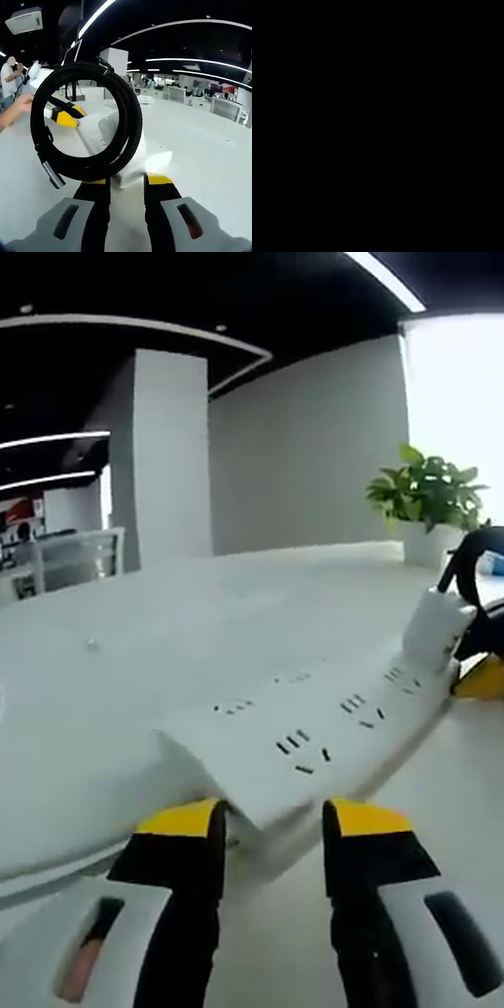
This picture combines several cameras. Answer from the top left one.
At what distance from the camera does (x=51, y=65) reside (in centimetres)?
408.4

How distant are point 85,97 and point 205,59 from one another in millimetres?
4457

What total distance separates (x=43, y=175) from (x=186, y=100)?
2.493 m

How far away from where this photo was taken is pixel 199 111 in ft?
2.155

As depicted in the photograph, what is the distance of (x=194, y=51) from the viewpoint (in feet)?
9.000

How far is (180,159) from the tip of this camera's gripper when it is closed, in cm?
9.3

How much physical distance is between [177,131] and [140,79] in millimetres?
5084

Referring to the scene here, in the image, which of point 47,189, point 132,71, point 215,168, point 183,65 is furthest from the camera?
point 132,71

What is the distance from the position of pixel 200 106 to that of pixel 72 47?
7.285 ft

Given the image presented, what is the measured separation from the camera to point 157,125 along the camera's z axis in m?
0.320

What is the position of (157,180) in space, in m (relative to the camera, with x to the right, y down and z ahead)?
(0.027, 0.048, 0.086)

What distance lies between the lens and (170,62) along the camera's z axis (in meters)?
4.152

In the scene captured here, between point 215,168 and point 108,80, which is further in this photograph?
point 215,168

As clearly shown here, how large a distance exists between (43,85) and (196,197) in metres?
0.197

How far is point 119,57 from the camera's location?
4.218 metres

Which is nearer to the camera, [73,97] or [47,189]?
[47,189]

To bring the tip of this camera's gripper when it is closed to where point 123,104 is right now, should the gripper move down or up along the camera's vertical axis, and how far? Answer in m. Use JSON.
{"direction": "up", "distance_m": 0.071}

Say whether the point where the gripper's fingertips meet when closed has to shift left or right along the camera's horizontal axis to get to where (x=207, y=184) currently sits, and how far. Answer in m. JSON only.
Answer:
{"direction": "right", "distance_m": 0.104}

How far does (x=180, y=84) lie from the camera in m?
4.278

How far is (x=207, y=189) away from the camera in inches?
4.08

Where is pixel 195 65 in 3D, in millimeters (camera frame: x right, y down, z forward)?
(3015, -2622, 3633)

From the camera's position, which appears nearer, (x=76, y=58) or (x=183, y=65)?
(x=76, y=58)

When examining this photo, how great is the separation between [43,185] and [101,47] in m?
5.459

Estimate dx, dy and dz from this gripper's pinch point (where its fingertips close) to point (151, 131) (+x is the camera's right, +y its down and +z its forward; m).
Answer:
(0.051, -0.041, 0.148)

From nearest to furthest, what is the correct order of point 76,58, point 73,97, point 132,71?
point 76,58 < point 73,97 < point 132,71

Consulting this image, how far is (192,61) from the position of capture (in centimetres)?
353.3

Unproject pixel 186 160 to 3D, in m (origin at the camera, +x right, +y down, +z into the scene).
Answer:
(0.106, 0.061, 0.168)
